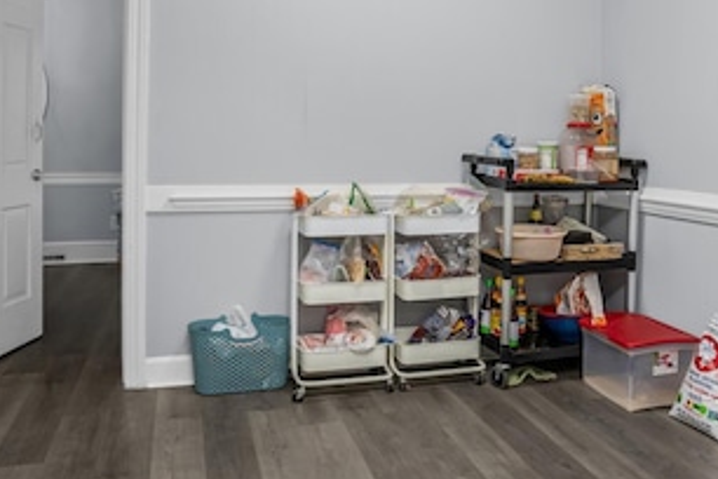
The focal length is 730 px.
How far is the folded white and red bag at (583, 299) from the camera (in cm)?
352.5
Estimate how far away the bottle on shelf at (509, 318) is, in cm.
340.4
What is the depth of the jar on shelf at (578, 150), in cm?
366.2
